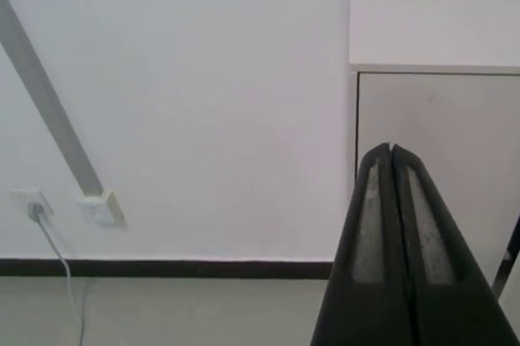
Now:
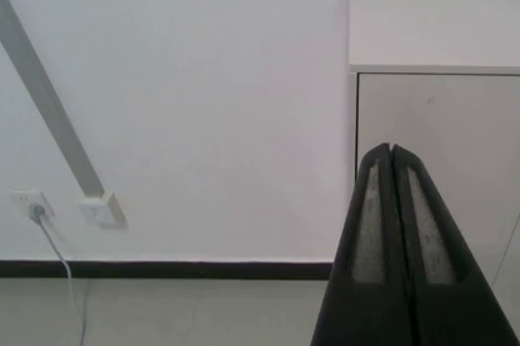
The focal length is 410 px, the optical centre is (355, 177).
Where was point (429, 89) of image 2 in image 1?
[430, 89]
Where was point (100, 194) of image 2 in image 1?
[99, 193]
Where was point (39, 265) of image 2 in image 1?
[38, 264]
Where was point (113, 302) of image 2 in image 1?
[112, 301]
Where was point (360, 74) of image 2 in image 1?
[361, 73]
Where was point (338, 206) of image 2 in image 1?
[337, 206]
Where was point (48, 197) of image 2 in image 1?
[46, 196]
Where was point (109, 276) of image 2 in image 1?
[108, 275]
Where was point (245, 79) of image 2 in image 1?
[245, 78]
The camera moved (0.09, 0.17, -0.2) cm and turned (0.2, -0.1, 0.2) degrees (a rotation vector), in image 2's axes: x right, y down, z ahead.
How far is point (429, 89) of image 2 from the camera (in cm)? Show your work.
Match in image 1: (430, 89)
Lens distortion: small
With the camera's turn undone = (430, 89) rotated by (-0.2, 0.1, -0.2) degrees = (430, 90)
Parallax in x = 430 - 429 = 1 px, too small to triangulate
Depth ≈ 45.6 cm
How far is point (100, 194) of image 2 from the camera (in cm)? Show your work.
Match in image 1: (99, 193)
Lens distortion: small
With the camera's turn undone = (99, 193) rotated by (-0.2, 0.1, -0.2) degrees = (100, 195)
Parallax in y = 195 - 194 = 1 px, too small to triangulate
Depth ≈ 91.1 cm
